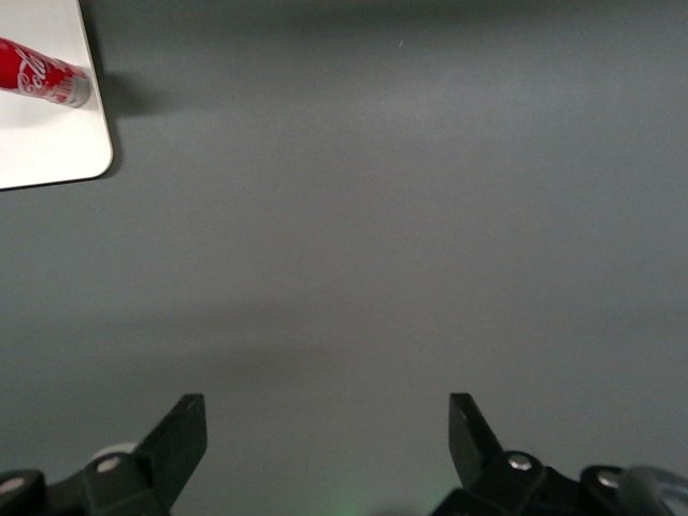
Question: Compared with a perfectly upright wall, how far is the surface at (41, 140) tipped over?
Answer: Approximately 89 degrees

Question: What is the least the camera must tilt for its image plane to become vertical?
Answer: Approximately 79 degrees

